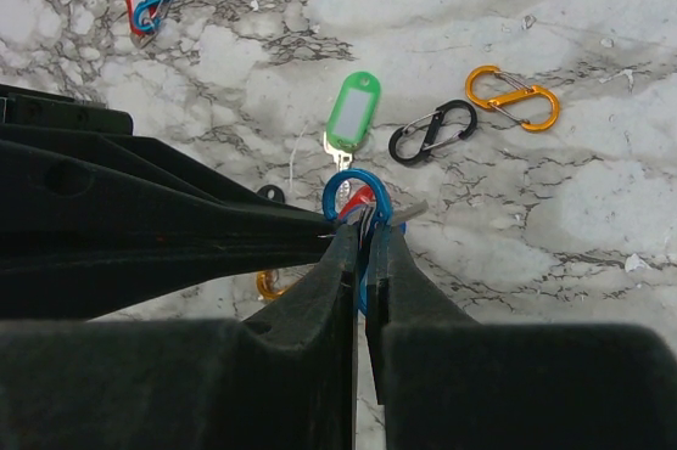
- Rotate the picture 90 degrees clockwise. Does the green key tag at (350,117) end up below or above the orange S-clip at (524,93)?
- above
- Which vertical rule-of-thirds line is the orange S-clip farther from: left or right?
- left
